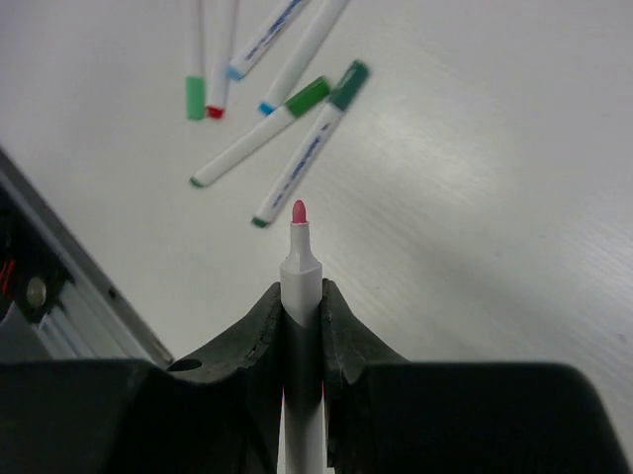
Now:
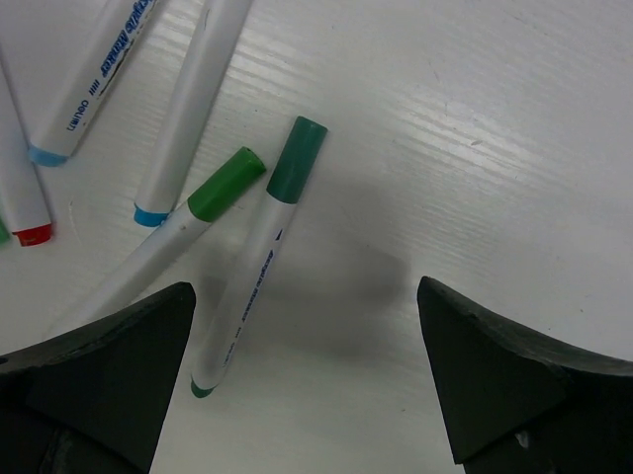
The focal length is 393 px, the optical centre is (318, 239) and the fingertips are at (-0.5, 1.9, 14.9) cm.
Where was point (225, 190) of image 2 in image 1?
[304, 95]
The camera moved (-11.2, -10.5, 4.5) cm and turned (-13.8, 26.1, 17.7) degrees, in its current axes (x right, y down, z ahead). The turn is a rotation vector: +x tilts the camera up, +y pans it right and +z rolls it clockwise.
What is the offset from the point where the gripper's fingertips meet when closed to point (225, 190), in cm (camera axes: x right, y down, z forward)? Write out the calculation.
Match in image 1: (304, 95)
Lens distortion: small
With the camera's turn undone = (304, 95) rotated by (13.8, -26.1, -17.7) degrees = (13, -16)
Disparity in x = 13 - 225 = -212 px
Pixels from centre = 13 - 318 = -305 px
Depth = (focal length * move right - pixels from centre * move ahead) / disparity = (393 * (-11.2) - (-305) * 4.5) / (-212) = (-4401.6 - (-1372.5)) / (-212) = -3029.1 / (-212) = 14.3 cm
Right of the camera = (x - centre x) * depth / focal length = (225 - 318) * 14.3 / 393 = -3.4 cm
Down from the camera = (y - centre y) * depth / focal length = (190 - 239) * 14.3 / 393 = -1.8 cm
From the fingertips = (right, down, depth) - fingertips = (-3.4, -1.8, 14.3) - (-0.5, 1.9, 14.9) = (-2.9, -3.7, -0.6) cm
Would the fingertips close on that exact spot? no
